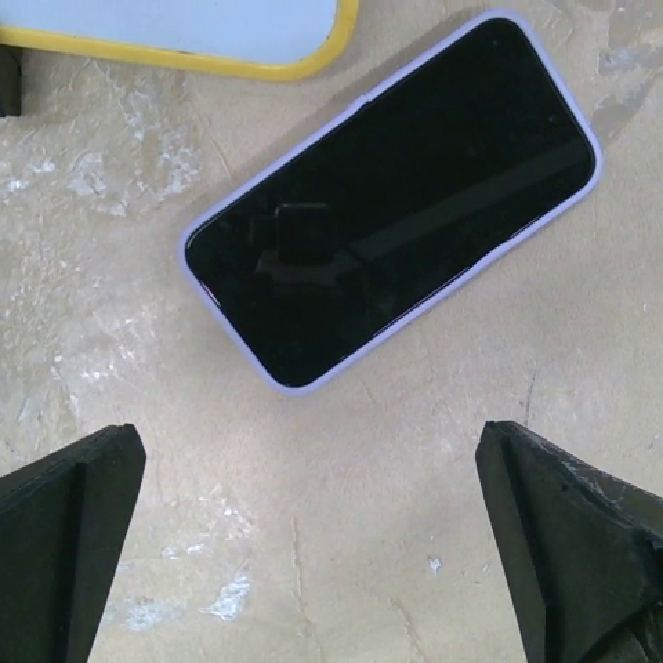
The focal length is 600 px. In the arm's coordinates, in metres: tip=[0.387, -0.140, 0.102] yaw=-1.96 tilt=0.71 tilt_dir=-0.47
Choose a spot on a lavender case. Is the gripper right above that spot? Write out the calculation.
Lavender case: pixel (391, 200)
Spot straight below the gripper: (307, 379)
Offset right in the picture ≈ 0.030 m
Offset up in the picture ≈ 0.065 m
Picture right, in the arm's axes = (cos(yaw), sin(yaw)) = (cos(-1.96), sin(-1.96)) = (-0.379, -0.925)
Picture up, in the arm's axes = (-sin(yaw), cos(yaw)) = (0.925, -0.379)
Move = offset right · picture right + offset up · picture up = 0.030 · (-0.379, -0.925) + 0.065 · (0.925, -0.379) = (0.049, -0.052) m
Goal = tip + move = (0.387, -0.140) + (0.049, -0.052) = (0.436, -0.192) m
Distance to move = √(0.049² + (-0.052)²) = 0.071 m
Lined up (within 0.02 m)? 0.071 ≥ 0.02, so no
